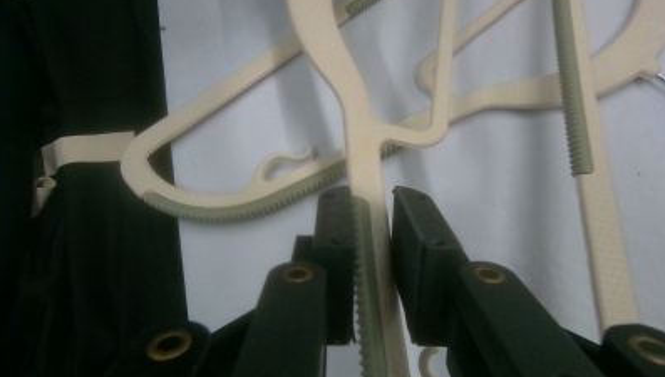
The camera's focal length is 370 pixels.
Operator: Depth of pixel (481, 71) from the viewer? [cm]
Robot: 17.2 cm
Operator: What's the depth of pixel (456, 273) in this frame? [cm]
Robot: 7.0 cm
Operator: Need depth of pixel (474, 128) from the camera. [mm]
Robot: 162 mm
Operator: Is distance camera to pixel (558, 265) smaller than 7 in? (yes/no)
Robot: yes
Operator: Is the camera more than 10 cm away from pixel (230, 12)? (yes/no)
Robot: yes
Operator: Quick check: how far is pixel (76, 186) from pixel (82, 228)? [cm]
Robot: 3.1 cm
